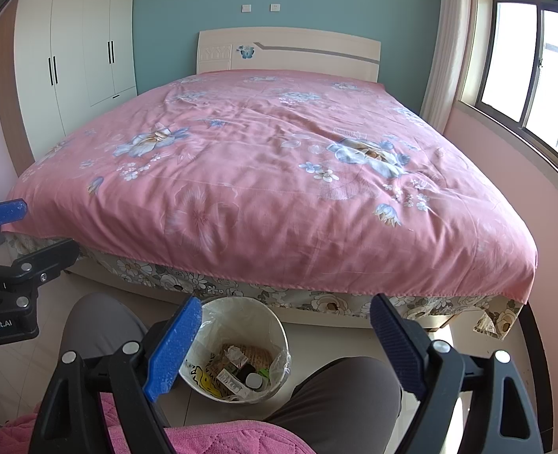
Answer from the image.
floor visible? Answer: yes
If I drew a straight line from the spot at (320, 108) to the spot at (424, 218), how long would it be? Use cm. Tell me briefly. Answer: Roughly 67.6 centimetres in a straight line.
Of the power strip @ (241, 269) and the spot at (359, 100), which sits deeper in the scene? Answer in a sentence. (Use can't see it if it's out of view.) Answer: can't see it
